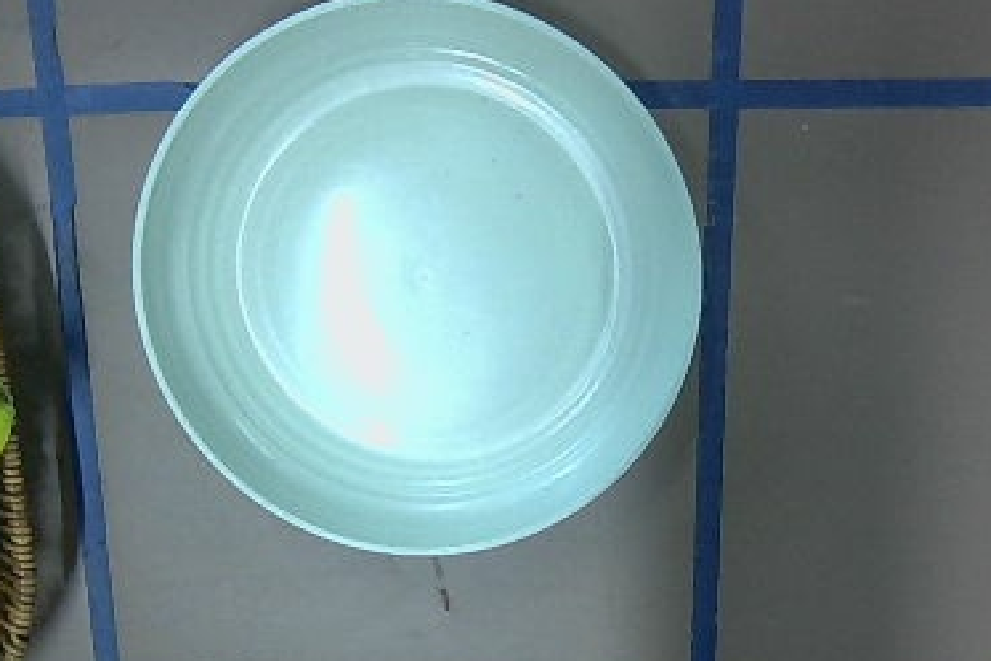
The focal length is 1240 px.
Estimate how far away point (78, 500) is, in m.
0.484
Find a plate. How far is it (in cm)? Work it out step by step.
Pixel: (421, 250)
Endpoints: (134, 272), (700, 272)
Size in the image = 700 - 134 = 566 px
True size ~ 19.7 cm
Depth = focal length * true size / size in the image = 1240 * 19.7 / 566 = 43.2 cm
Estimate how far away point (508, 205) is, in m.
0.443
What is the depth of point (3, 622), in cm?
46.2
